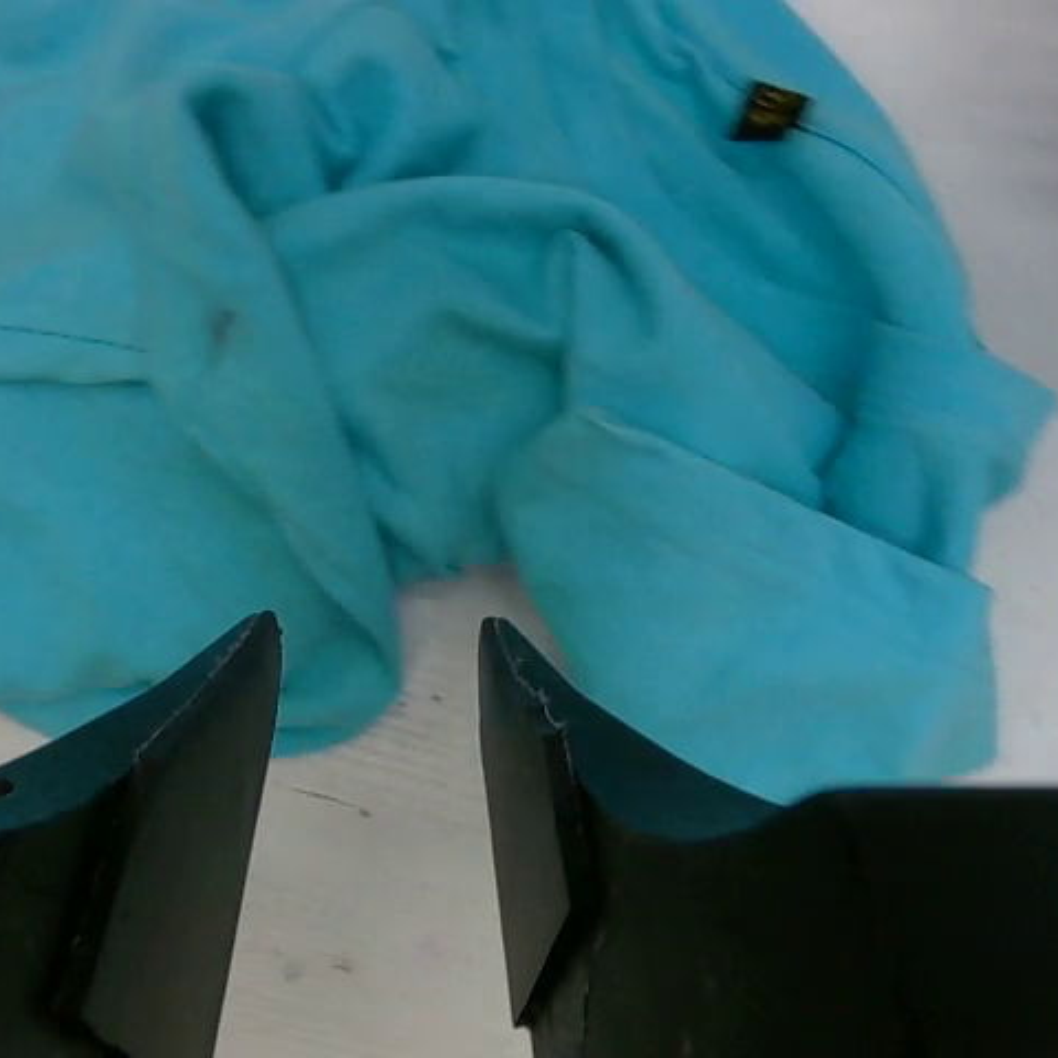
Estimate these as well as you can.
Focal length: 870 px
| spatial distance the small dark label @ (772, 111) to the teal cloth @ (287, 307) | 125mm |
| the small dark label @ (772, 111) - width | 13mm |
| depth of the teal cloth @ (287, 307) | 185mm |
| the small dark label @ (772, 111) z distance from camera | 203mm |
